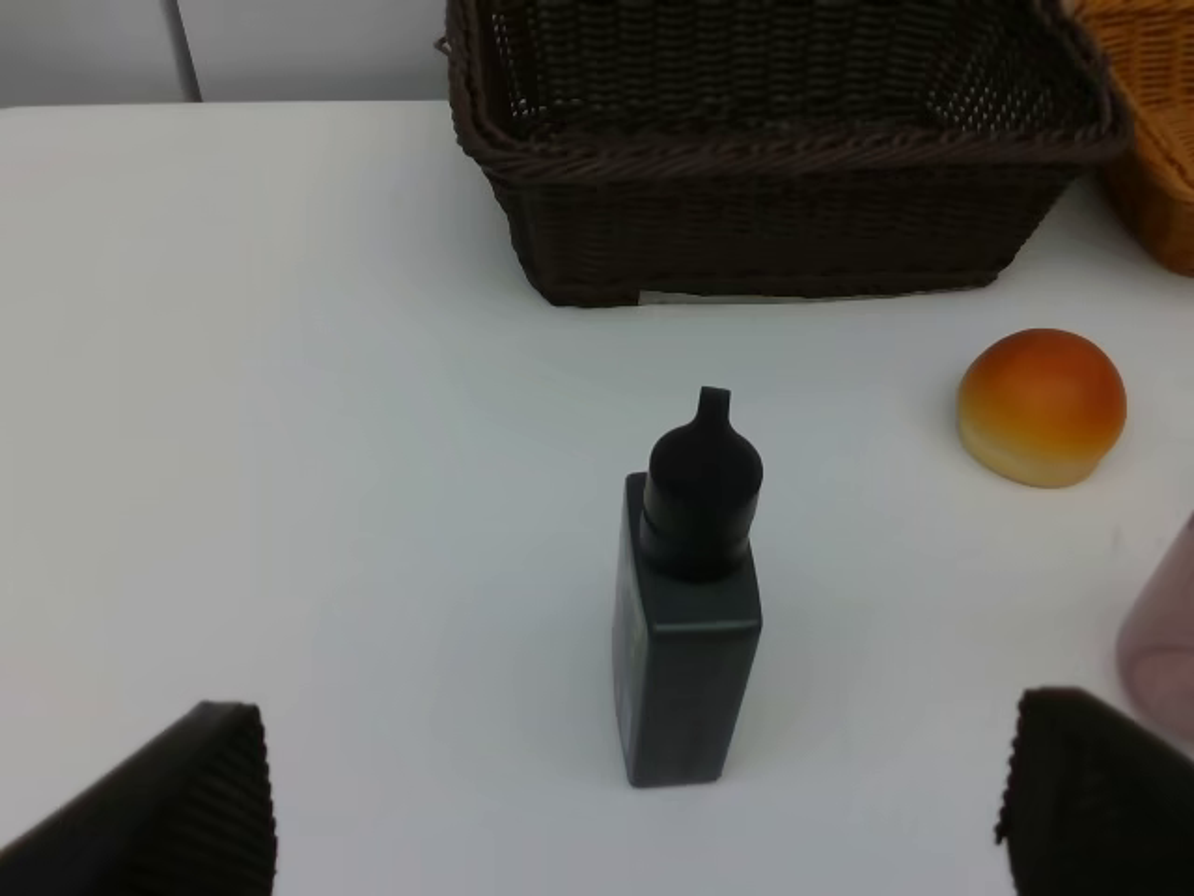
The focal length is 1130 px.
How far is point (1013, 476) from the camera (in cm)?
47.8
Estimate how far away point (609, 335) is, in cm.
52.6
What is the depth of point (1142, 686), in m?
0.398
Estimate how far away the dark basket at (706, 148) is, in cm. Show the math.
True size ≈ 26.9 cm
Edge pixels: (469, 153), (1116, 153)
Size in the image = 1116 - 469 = 647 px
Distance = focal length × true size / size in the image = 1130 × 26.9 / 647 = 47.0 cm
